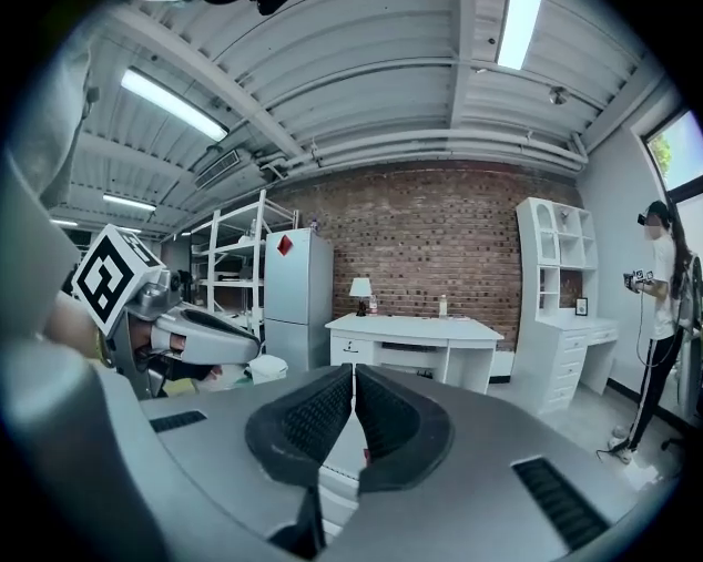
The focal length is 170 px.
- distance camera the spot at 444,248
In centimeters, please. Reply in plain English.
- From the viewpoint of this photo, the spot at 444,248 is 160.5 centimeters away.
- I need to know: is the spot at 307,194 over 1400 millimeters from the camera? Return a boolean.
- true
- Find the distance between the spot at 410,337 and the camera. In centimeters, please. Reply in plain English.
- The estimated depth of the spot at 410,337 from the camera is 101.6 centimeters.
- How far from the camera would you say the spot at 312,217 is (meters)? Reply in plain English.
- The spot at 312,217 sits 2.128 meters from the camera.
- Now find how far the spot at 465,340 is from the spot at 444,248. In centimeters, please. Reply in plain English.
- The straight-line distance between the spot at 444,248 and the spot at 465,340 is 103.3 centimeters.
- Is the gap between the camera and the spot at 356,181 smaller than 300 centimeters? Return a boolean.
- true
